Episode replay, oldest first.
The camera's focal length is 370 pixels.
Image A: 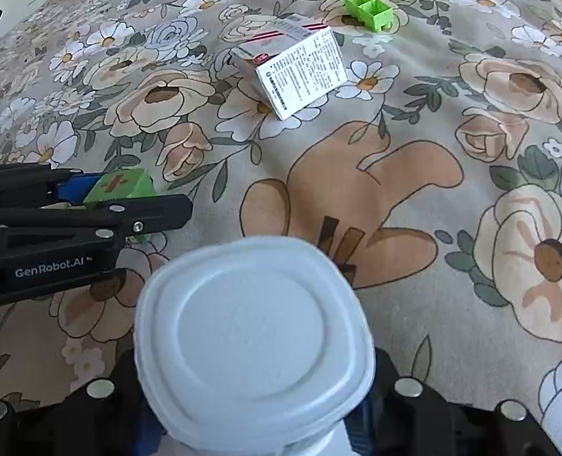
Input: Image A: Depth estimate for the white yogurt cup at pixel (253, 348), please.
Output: 67 mm
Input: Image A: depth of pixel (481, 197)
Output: 157 mm
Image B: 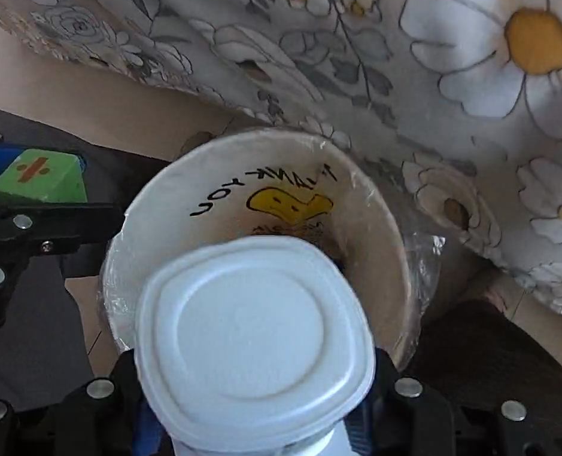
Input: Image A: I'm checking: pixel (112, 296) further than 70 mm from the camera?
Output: yes
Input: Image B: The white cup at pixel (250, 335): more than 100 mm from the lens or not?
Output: no
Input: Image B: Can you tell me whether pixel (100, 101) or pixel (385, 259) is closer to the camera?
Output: pixel (385, 259)
